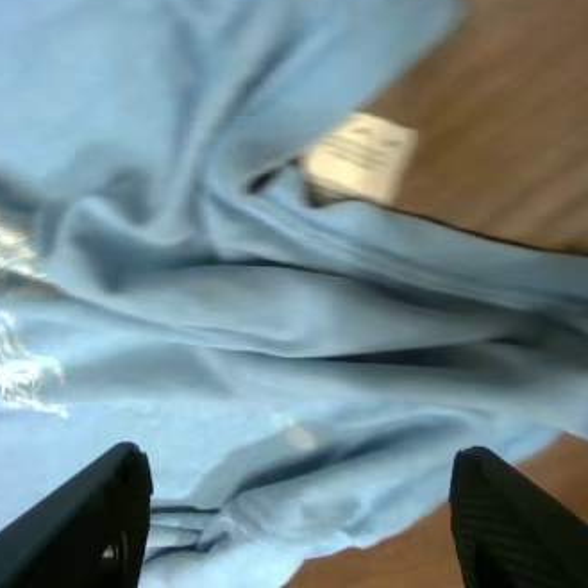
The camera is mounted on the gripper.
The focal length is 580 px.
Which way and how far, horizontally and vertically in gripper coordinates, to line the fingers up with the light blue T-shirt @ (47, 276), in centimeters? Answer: 9.4 centimeters left and 2.2 centimeters down
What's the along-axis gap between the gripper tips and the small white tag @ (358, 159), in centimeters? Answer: 8.6 centimeters
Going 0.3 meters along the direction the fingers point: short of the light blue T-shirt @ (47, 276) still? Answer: no
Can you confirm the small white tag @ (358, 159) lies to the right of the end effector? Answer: yes
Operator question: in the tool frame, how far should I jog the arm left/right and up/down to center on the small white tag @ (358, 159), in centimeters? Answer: 1.6 centimeters right and 3.1 centimeters up
